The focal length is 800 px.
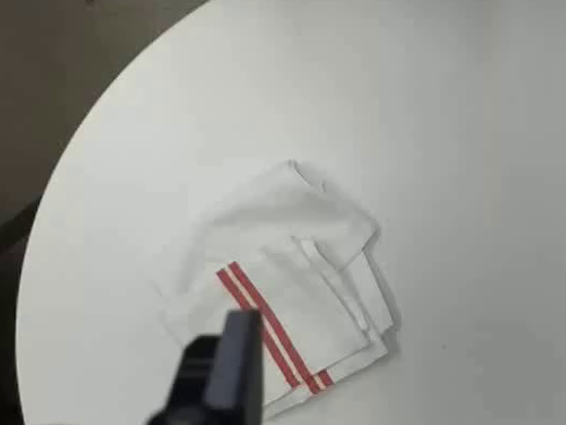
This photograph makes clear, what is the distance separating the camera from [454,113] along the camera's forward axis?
73.6 cm

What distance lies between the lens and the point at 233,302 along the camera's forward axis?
0.814m

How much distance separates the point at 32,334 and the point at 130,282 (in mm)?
139

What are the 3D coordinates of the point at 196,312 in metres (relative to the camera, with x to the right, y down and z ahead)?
(-0.090, 0.104, 0.828)

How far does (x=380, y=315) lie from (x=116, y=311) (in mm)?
287

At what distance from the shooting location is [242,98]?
0.786m

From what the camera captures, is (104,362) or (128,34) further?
(128,34)

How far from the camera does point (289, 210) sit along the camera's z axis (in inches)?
30.94

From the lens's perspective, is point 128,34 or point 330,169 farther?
point 128,34

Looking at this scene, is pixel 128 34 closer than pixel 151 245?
No

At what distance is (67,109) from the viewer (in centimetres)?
177.5

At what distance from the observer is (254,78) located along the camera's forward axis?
77.9cm

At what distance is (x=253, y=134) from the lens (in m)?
0.790

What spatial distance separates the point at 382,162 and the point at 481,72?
123 millimetres

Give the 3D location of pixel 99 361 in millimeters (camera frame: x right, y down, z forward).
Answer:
(-201, 164, 880)

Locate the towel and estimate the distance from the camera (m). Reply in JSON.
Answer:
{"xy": [305, 296], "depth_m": 0.791}

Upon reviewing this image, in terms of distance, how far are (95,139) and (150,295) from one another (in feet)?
0.558

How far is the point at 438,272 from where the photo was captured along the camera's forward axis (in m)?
0.765
